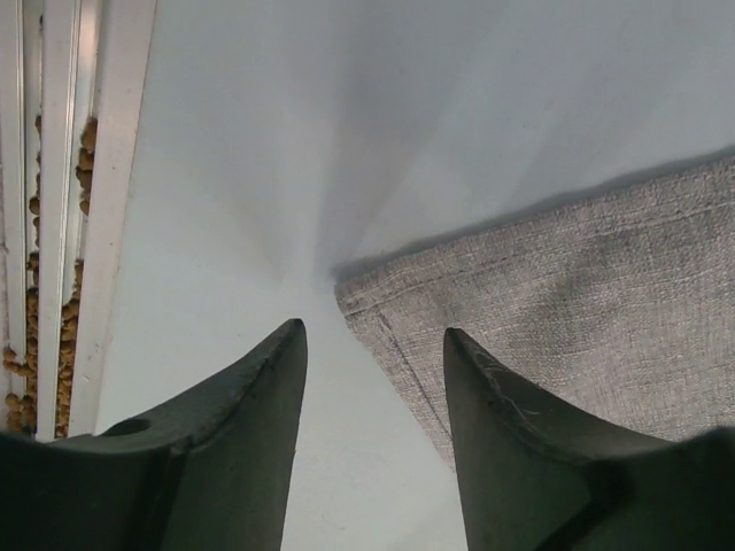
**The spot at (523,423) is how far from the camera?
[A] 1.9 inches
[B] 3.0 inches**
[B]

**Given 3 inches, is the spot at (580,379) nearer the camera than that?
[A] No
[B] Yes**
[A]

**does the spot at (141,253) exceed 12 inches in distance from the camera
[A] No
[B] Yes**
[A]

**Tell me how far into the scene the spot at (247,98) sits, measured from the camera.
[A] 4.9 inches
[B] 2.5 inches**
[A]

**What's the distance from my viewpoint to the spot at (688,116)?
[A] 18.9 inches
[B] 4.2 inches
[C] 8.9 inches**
[B]

